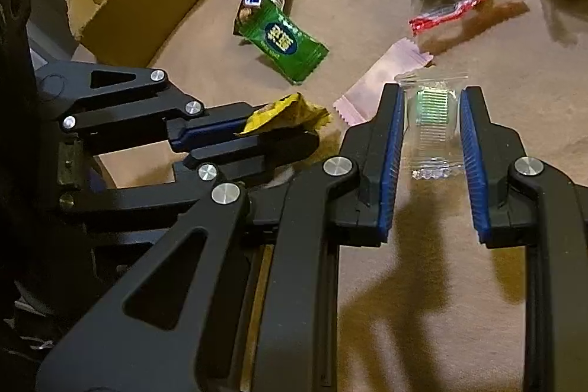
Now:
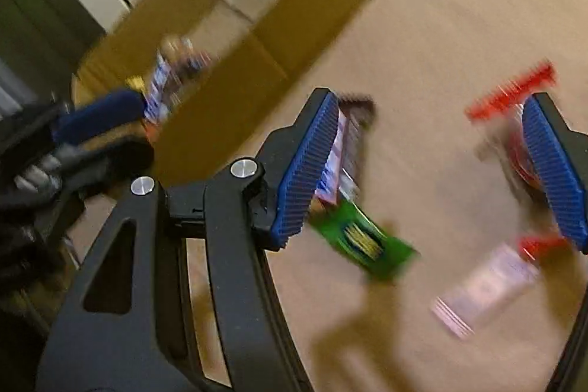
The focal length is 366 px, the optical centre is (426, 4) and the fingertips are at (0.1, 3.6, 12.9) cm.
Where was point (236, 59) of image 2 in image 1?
out of view
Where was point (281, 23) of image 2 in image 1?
out of view
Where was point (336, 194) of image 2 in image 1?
out of view
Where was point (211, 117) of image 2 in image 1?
out of view
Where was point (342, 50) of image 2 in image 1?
out of view
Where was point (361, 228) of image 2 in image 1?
[282, 28]
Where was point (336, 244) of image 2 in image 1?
[256, 42]
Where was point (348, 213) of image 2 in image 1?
[272, 16]
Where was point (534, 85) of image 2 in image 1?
out of view
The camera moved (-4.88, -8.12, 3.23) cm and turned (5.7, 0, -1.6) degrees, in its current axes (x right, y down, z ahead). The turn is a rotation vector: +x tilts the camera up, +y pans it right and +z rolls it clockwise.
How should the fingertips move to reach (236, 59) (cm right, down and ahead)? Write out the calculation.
Match in image 1: out of view, so can't triangulate
Depth by eye ≈ 19.5 cm
Right of the camera ≈ -11.3 cm
Down from the camera ≈ 3.3 cm
Offset = (right, down, depth) - fingertips = (-11.3, 3.3, 19.5) - (0.1, 3.6, 12.9) = (-11.4, -0.3, 6.6) cm
Would closing now pinch that exact spot? no
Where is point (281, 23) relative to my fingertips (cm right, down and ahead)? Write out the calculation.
Match in image 1: out of view, so can't triangulate
Depth by eye ≈ 21.8 cm
Right of the camera ≈ -9.2 cm
Down from the camera ≈ 1.2 cm
Offset = (right, down, depth) - fingertips = (-9.2, 1.2, 21.8) - (0.1, 3.6, 12.9) = (-9.3, -2.4, 8.9) cm
Would closing now pinch that exact spot? no
